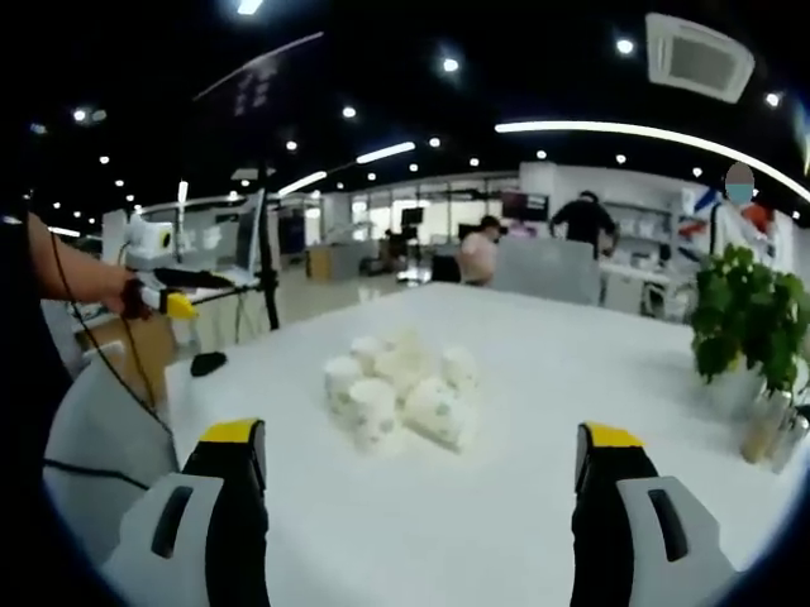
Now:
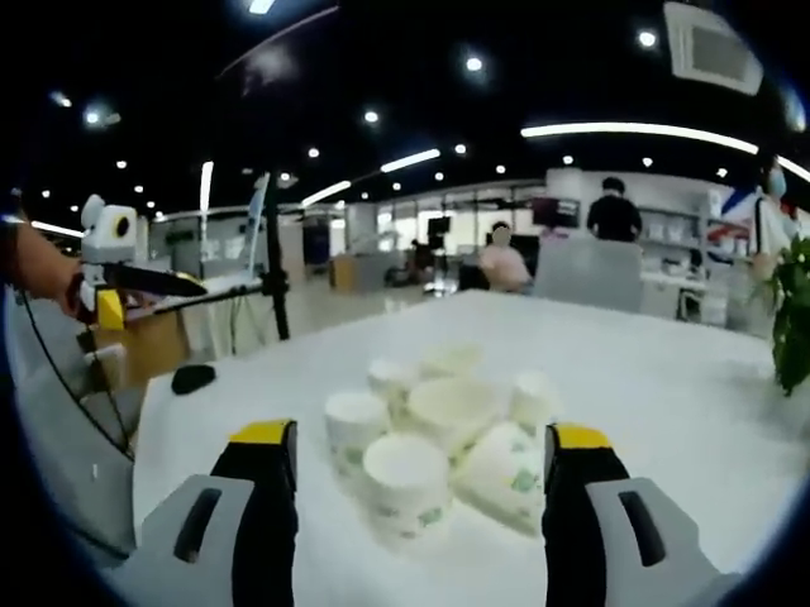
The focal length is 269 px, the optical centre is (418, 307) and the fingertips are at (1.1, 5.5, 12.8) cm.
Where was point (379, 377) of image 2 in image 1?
[361, 358]
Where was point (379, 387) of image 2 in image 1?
[362, 367]
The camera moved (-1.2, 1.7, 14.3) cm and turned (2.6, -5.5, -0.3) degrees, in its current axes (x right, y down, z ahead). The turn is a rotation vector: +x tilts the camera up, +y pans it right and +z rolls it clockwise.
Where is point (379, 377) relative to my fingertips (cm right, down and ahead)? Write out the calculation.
In image 1: (361, 358)
Lens distortion: small
With the camera's turn undone = (361, 358) rotated by (-2.6, 5.5, 0.3) degrees = (387, 370)
Shift in x = 387 - 379 = 8 px, too small to triangulate
Depth: about 25.8 cm
Right of the camera: about -3.9 cm
Down from the camera: about 6.9 cm
From the fingertips = (right, down, depth) - fingertips = (-3.9, 6.9, 25.8) - (1.1, 5.5, 12.8) = (-5.0, 1.4, 13.0) cm
Would closing now pinch that exact spot? no
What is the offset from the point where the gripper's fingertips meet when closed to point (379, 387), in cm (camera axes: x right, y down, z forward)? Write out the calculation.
In image 1: (362, 367)
Lens distortion: small
With the camera's turn undone = (362, 367) rotated by (-2.6, 5.5, 0.3) degrees = (388, 379)
Shift in x = 388 - 379 = 9 px, too small to triangulate
Depth: about 25.6 cm
Right of the camera: about -3.9 cm
Down from the camera: about 7.9 cm
From the fingertips = (right, down, depth) - fingertips = (-3.9, 7.9, 25.6) - (1.1, 5.5, 12.8) = (-5.0, 2.4, 12.8) cm
Would closing now pinch that exact spot? no
